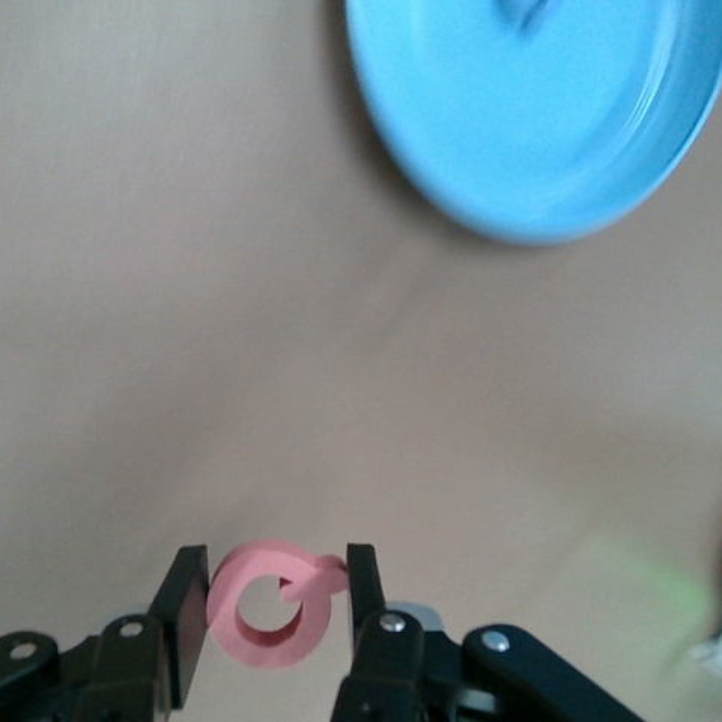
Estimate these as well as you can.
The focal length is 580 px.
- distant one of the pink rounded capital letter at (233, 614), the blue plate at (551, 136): blue plate
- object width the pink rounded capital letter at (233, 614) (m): 0.03
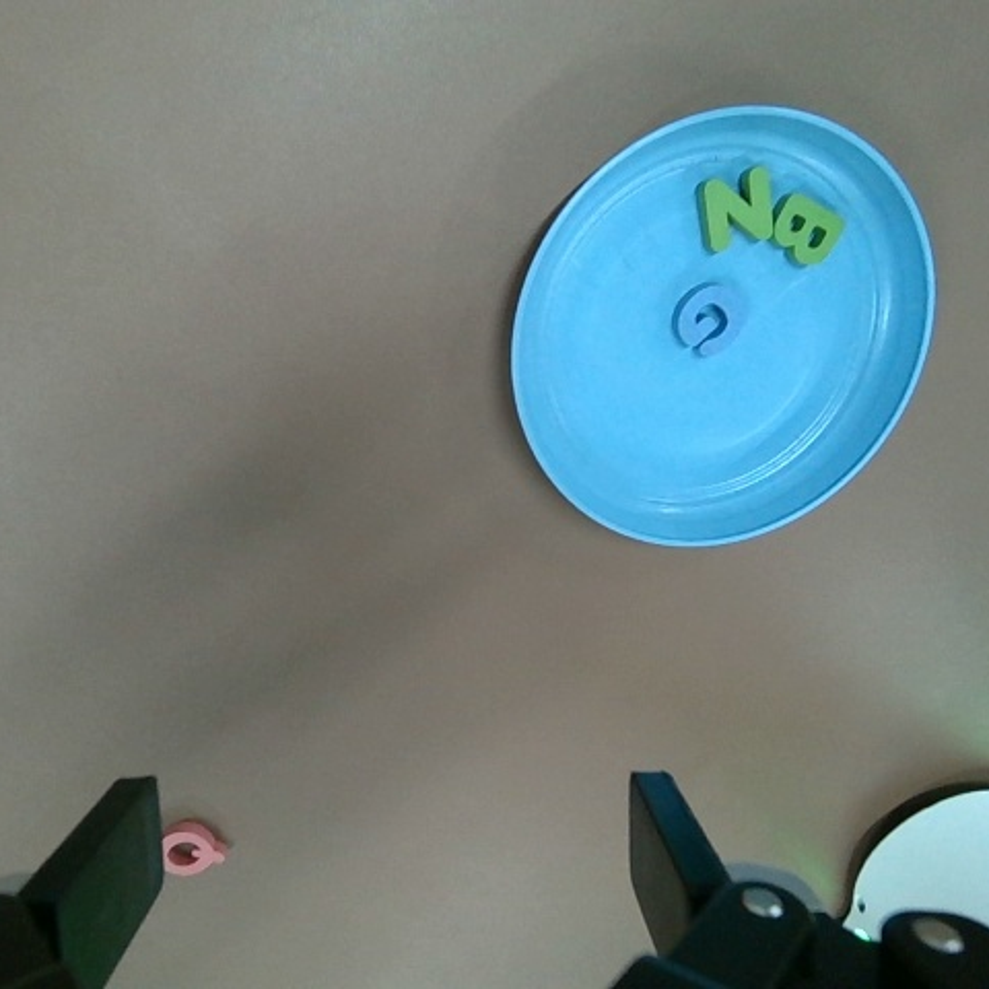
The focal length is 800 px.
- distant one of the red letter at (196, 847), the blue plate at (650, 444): red letter
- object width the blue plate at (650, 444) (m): 0.20
